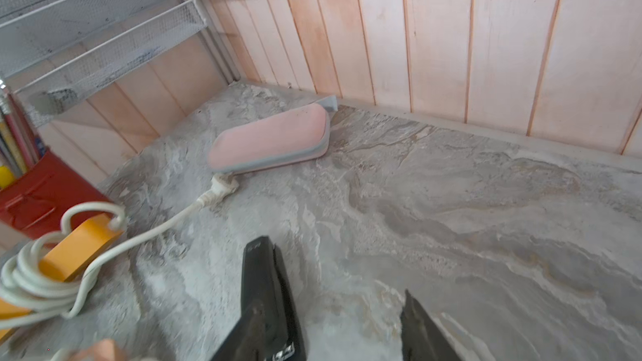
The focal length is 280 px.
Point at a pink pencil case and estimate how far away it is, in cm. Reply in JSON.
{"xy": [289, 138], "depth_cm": 35.6}
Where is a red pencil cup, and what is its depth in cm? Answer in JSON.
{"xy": [31, 205], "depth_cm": 33.9}
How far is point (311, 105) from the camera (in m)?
0.378
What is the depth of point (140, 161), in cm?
51.7
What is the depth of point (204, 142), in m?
0.495
